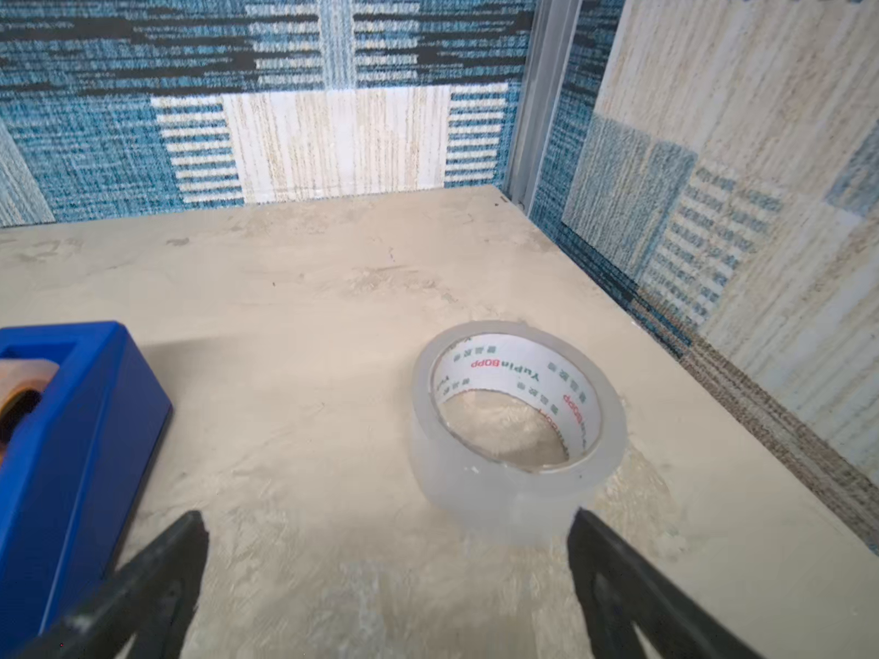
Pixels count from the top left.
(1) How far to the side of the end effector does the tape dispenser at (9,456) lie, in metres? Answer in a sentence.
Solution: I need to move sideways to line up with the tape dispenser at (9,456), and the move is 0.14 m left.
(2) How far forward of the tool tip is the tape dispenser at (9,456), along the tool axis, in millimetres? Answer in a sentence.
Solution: The remaining forward travel before the fingers are even with the tape dispenser at (9,456) is 34 mm.
